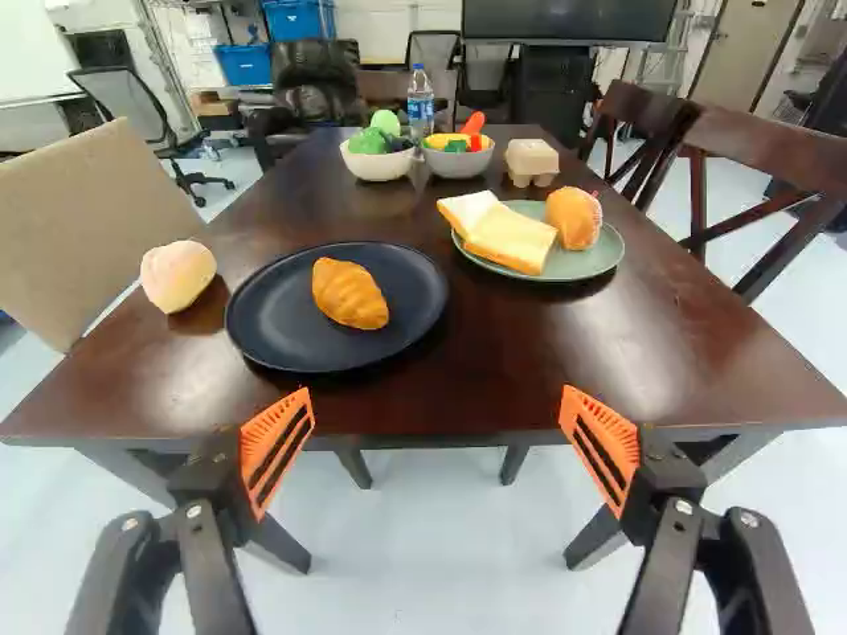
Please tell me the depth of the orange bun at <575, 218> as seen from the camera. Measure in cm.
45.4 centimetres.
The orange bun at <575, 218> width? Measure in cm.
9.0 centimetres.
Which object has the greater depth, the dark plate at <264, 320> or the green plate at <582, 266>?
The green plate.
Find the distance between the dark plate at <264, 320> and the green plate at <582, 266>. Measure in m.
0.416 metres.
